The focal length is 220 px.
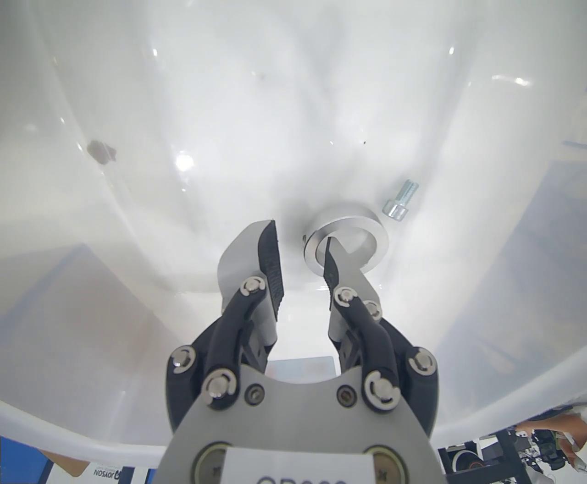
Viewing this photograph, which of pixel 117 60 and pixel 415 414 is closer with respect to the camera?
pixel 415 414

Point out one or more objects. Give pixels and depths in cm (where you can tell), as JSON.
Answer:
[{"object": "clear tray", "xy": [294, 114]}, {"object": "metal ring", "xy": [345, 214]}, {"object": "small bolt", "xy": [401, 201], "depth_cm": 12.6}]

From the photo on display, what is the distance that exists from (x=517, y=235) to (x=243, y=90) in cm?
18.7

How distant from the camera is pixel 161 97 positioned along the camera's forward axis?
3.59 inches

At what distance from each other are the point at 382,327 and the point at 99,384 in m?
0.142

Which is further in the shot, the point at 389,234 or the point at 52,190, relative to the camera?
the point at 389,234

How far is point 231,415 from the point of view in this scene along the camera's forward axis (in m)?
0.058

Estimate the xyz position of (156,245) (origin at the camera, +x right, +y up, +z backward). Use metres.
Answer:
(-0.087, -0.001, -0.139)

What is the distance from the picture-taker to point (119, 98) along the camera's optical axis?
8.9cm

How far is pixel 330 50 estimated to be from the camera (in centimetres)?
8.4

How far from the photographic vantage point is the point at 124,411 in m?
0.104

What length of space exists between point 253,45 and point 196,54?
0.074 ft

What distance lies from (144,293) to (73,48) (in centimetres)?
13.3

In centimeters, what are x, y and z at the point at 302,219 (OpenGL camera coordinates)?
(0.6, 1.4, -13.5)

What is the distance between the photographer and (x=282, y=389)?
2.49 inches

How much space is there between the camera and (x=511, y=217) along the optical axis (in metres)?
0.136

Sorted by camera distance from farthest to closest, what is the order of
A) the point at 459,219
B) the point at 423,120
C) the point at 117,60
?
1. the point at 459,219
2. the point at 423,120
3. the point at 117,60

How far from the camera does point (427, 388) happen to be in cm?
6.5
